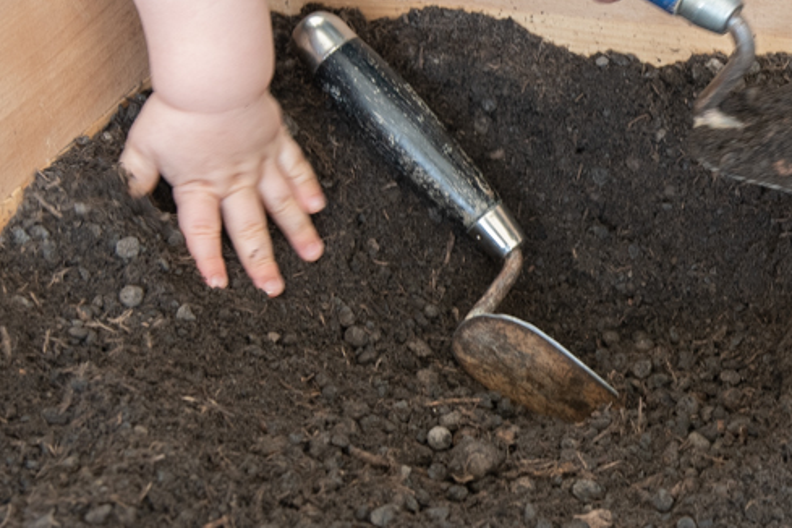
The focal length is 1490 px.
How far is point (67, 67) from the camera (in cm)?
55.4
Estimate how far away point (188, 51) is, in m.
0.544
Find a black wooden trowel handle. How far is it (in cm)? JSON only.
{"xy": [404, 130], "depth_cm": 57.4}
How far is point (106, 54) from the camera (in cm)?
57.2
